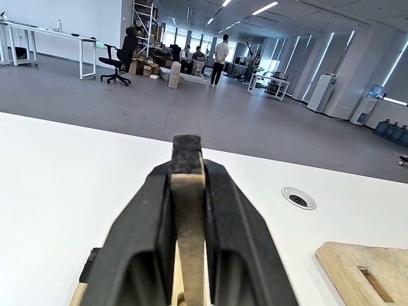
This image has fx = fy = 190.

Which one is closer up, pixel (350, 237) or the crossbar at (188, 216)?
The crossbar at (188, 216)

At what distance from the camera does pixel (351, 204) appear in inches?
15.3 inches

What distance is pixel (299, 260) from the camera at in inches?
9.2 inches

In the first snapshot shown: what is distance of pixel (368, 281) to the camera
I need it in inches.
8.1 inches

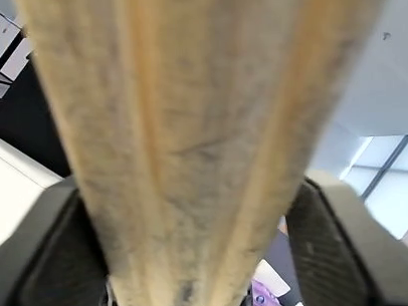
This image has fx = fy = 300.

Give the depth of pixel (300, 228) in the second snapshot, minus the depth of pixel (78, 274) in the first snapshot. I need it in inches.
-3.8 inches

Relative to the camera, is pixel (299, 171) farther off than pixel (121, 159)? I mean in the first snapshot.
Yes

